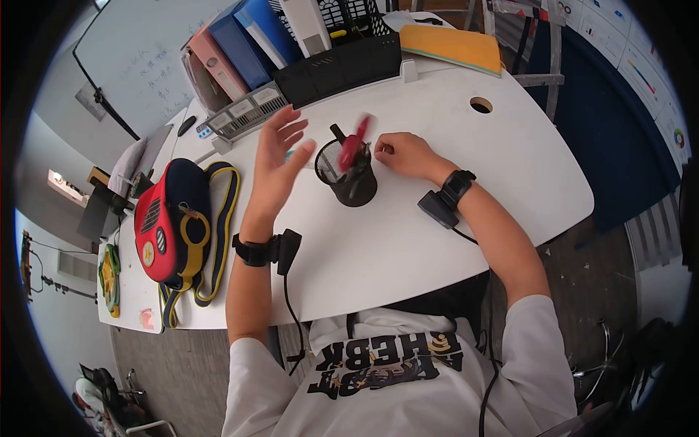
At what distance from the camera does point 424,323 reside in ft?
1.139

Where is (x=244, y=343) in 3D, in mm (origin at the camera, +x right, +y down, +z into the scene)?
(-171, 194, 265)

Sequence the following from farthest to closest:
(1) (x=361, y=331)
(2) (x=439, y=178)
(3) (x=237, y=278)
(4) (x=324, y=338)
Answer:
1. (4) (x=324, y=338)
2. (1) (x=361, y=331)
3. (2) (x=439, y=178)
4. (3) (x=237, y=278)

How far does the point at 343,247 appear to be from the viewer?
1.264 ft

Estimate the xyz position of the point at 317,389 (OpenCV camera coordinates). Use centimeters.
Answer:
(-5.6, 24.1, 23.6)

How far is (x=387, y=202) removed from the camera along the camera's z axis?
40.0 cm

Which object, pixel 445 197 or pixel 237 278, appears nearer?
pixel 237 278

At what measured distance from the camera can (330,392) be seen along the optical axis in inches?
9.17

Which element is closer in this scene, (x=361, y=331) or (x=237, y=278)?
(x=237, y=278)

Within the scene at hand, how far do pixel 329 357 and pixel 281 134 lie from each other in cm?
37.2

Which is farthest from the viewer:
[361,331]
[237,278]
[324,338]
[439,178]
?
[324,338]

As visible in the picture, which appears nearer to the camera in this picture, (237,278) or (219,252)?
(237,278)

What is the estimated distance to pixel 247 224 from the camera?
26.5 cm

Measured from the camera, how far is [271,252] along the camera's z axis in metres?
0.309

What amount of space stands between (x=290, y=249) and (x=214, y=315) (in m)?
0.303

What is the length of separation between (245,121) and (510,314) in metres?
0.705

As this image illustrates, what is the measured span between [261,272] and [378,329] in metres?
0.222

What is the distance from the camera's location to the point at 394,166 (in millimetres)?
374

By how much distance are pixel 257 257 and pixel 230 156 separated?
0.389 m

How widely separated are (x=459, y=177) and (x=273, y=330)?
44.7 centimetres

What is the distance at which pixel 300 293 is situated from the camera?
372mm

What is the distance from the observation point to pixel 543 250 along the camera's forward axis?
34.89 inches

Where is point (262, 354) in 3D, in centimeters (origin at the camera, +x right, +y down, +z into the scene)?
(-14.0, 20.7, 26.2)
